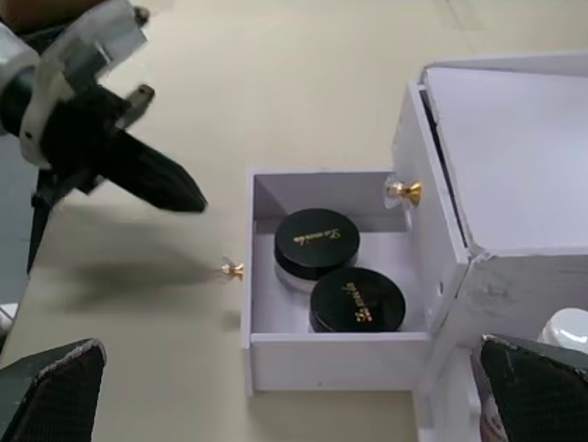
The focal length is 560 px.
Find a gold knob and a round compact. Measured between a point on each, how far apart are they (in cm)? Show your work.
Gold knob: pixel (411, 193), depth ~ 29.2 cm
Round compact: pixel (355, 299), depth ~ 30.1 cm
Offset in the image plane ~ 6.2 cm
Depth offset = 30.1 - 29.2 = 0.9 cm
Total distance = sqrt(offset in the image plane**2 + depth offset**2) = sqrt(6.2**2 + 0.9**2) = 6.3 cm
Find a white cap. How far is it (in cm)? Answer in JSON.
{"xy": [574, 330], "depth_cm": 20.1}
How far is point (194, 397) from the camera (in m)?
0.301
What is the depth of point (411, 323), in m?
0.320
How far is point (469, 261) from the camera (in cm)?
23.1
